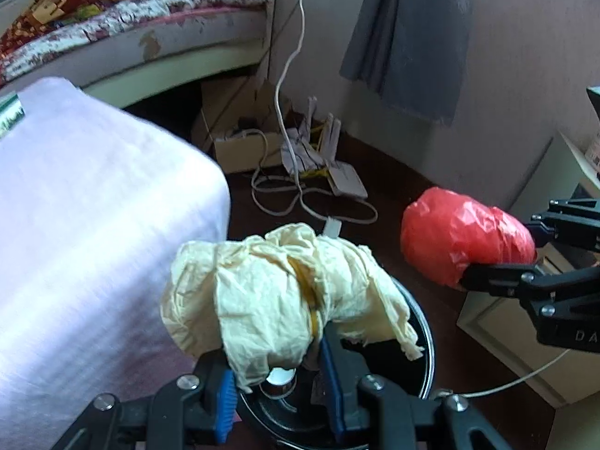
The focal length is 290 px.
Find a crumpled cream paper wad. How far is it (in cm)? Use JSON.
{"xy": [284, 293], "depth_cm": 10.0}
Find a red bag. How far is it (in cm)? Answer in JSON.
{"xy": [460, 238], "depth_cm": 12.5}
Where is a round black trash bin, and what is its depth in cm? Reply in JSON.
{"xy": [423, 363], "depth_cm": 27.7}
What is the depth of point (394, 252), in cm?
68.8
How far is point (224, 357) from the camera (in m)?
0.090
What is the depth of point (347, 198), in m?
0.781
